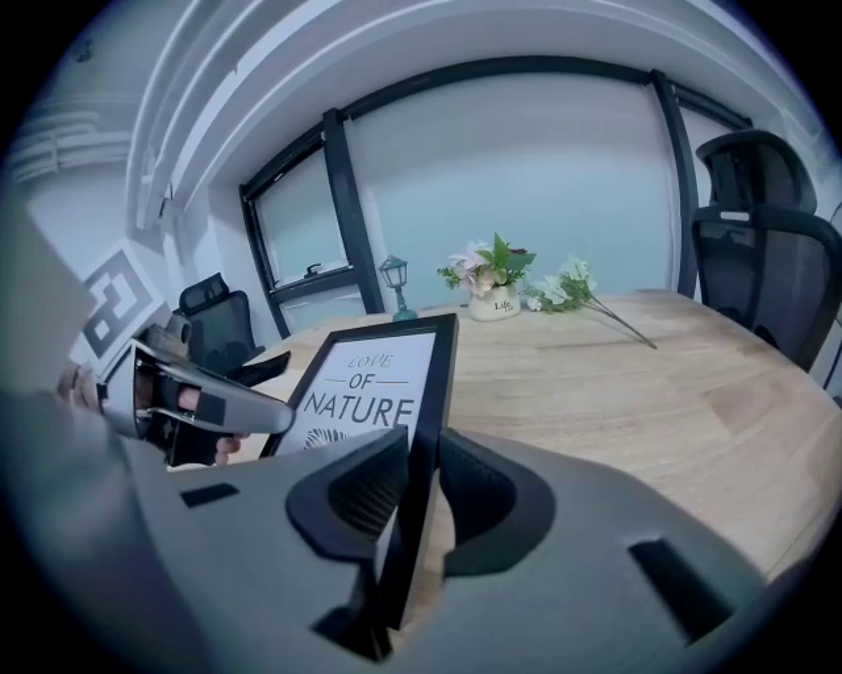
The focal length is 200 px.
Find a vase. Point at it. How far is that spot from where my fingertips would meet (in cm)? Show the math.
Where the fingertips would meet: pixel (411, 424), depth ≈ 10.7 cm
Vase: pixel (501, 303), depth ≈ 42.4 cm
Forward = object depth - fingertip depth = 42.4 - 10.7 = 31.7 cm
Right of the fingertips ≈ 18.1 cm
Down from the fingertips ≈ -11.5 cm
Distance = √(forward² + right² + down²) = √(31.7² + 18.1² + (-11.5)²) = 38.3 cm
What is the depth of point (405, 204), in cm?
85.2
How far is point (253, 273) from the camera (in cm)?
115.0
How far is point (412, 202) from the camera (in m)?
0.839
